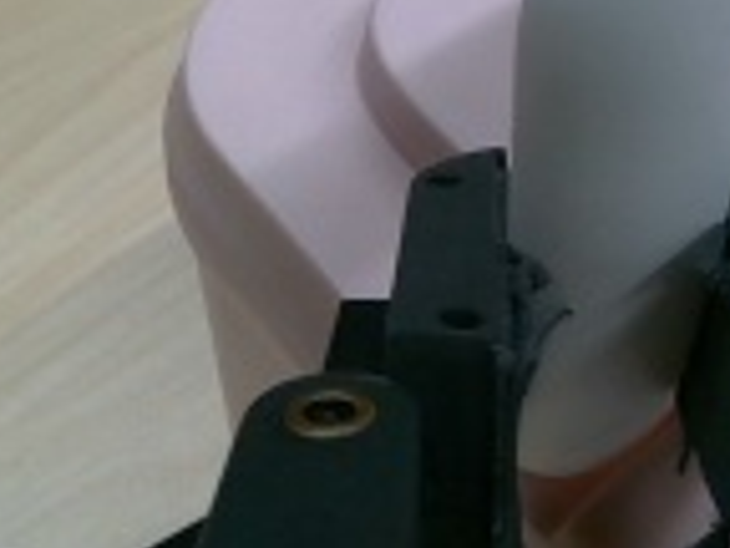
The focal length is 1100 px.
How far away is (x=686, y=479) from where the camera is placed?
0.343 ft

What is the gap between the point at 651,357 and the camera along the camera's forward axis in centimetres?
9.6

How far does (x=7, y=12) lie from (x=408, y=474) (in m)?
0.301

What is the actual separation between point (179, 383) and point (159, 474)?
23 millimetres

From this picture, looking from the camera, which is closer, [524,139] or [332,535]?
[332,535]

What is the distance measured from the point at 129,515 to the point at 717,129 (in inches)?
8.03

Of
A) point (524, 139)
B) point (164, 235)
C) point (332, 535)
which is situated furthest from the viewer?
point (164, 235)

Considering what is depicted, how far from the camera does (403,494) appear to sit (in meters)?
0.065

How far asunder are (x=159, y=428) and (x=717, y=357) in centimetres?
19.8

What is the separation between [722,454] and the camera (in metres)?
0.088

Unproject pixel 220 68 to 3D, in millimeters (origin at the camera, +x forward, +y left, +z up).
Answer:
(155, 20, 29)

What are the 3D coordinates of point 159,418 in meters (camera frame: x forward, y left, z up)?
(0.271, 0.047, -0.034)

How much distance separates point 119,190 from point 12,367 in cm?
5.5

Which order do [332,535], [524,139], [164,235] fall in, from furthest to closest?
[164,235]
[524,139]
[332,535]

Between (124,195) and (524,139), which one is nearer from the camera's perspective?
(524,139)

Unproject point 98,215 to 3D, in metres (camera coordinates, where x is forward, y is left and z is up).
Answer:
(0.299, 0.069, 0.016)

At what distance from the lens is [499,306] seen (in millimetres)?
80

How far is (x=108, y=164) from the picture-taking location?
307mm

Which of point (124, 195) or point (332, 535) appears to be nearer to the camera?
point (332, 535)

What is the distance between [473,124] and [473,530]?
2.61 inches

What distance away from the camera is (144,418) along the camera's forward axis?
0.888 ft

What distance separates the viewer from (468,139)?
13.4 centimetres

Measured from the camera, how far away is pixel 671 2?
0.246 feet
